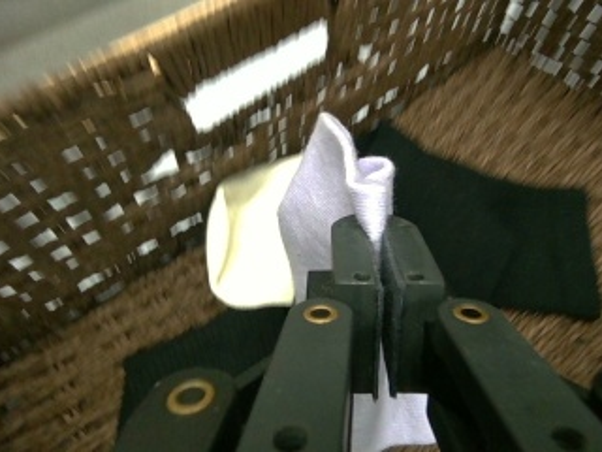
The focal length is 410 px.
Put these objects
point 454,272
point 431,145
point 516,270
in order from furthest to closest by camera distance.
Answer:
point 431,145 → point 516,270 → point 454,272

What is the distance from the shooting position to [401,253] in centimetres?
8.9

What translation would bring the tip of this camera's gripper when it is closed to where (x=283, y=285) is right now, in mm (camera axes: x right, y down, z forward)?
(-26, 22, 86)

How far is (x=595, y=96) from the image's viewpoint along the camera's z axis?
24.6 cm

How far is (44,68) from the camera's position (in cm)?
124.4

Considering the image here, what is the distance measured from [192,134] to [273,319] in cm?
9.3

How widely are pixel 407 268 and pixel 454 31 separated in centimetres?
21.9

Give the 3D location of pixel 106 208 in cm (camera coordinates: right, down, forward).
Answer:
(-8.4, -0.8, 18.2)

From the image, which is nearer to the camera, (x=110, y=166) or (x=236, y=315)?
(x=110, y=166)

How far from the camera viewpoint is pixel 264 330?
19.5cm

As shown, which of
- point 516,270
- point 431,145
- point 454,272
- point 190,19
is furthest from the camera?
point 431,145

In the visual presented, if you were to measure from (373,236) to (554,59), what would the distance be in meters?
0.24

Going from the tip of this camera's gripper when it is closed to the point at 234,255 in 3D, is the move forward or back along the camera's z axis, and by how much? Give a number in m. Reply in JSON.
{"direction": "forward", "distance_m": 0.091}

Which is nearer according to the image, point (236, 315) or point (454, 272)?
point (454, 272)

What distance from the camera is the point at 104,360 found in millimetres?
202

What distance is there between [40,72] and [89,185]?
1.34 metres

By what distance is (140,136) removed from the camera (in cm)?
16.8

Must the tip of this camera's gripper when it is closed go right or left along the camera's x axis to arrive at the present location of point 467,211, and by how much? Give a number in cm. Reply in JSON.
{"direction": "right", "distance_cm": 5.9}

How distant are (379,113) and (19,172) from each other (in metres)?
0.19

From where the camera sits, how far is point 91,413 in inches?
7.54

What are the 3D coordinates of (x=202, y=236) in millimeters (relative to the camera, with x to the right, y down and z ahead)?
(-54, 6, 227)

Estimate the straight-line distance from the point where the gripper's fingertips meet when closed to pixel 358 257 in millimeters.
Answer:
24

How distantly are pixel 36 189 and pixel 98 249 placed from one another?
0.04m

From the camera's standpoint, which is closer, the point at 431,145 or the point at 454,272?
the point at 454,272

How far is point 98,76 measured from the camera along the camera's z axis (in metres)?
0.14

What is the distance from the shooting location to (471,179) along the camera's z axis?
0.21 m

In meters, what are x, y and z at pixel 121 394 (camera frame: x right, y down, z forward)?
(-0.083, 0.078, 0.194)
